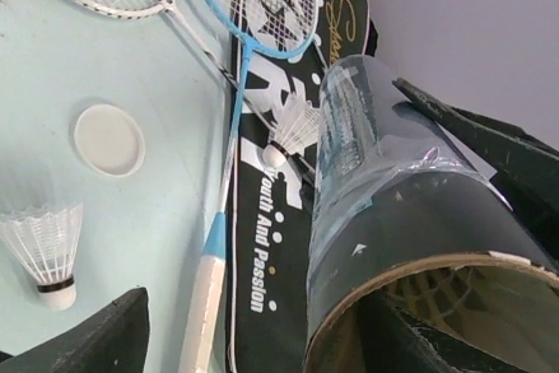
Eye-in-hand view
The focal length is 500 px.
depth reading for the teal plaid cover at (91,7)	can't see any teal plaid cover
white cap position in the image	(108,139)
